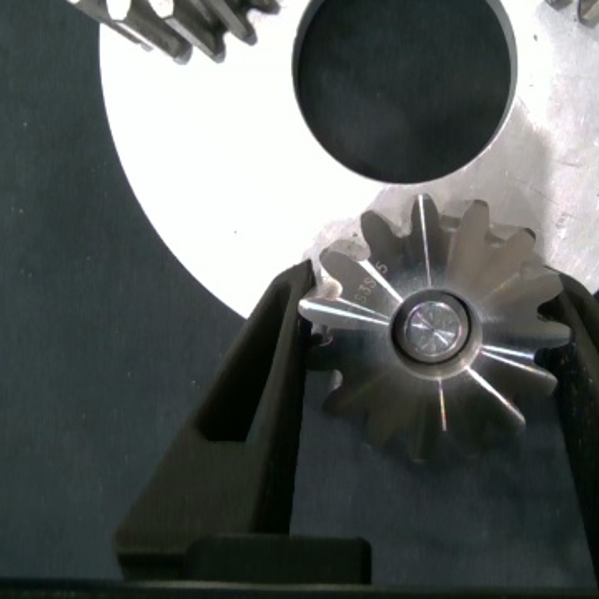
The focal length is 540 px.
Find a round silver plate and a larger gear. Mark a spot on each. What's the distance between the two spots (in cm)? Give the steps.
Round silver plate: at (252, 200), depth: about 12.4 cm
Larger gear: at (425, 308), depth: about 9.9 cm
Offset across the image: about 4.5 cm
Depth offset = 12.4 - 9.9 = 2.5 cm
Distance = sqrt(offset across the image^2 + depth offset^2) = sqrt(4.5^2 + 2.5^2) = 5.1 cm
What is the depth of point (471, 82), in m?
0.128
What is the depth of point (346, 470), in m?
0.147
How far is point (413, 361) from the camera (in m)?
0.101
